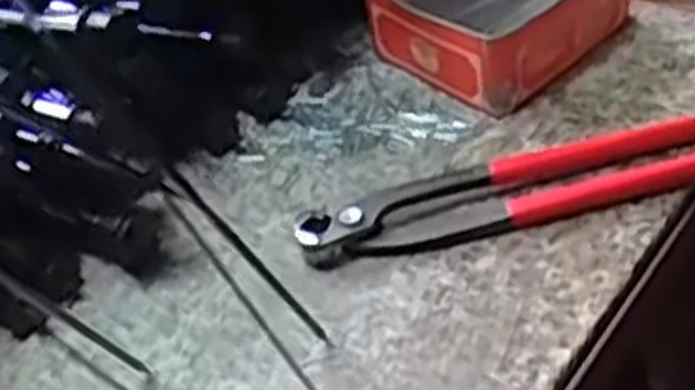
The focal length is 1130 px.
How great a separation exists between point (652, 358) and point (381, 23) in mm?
662

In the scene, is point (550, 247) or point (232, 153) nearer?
point (550, 247)

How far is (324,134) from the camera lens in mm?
577

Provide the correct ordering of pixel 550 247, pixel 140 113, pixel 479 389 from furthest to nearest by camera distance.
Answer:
1. pixel 140 113
2. pixel 550 247
3. pixel 479 389

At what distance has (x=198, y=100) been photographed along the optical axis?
570 millimetres

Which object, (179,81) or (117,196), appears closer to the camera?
(117,196)

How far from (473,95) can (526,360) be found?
16.3cm

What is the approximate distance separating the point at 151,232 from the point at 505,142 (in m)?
0.173

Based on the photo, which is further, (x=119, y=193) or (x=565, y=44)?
(x=565, y=44)

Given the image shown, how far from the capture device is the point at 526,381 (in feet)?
1.475

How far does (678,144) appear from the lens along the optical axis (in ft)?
1.730

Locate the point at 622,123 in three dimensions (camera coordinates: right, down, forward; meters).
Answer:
(0.138, -0.036, 0.554)

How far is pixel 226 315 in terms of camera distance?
496mm

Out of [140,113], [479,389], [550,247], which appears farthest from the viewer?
[140,113]

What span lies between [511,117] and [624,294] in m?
0.122

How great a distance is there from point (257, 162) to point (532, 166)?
0.454ft

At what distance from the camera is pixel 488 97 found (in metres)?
0.560

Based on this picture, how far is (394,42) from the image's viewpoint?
594mm

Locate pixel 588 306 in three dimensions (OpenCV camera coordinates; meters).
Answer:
(0.102, 0.047, 0.472)

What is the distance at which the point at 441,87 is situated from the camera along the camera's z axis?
0.588m

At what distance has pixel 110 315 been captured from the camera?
1.667 ft

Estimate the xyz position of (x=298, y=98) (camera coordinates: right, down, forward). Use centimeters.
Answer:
(-2.5, -5.1, 60.0)

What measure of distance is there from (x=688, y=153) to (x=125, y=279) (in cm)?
26.6
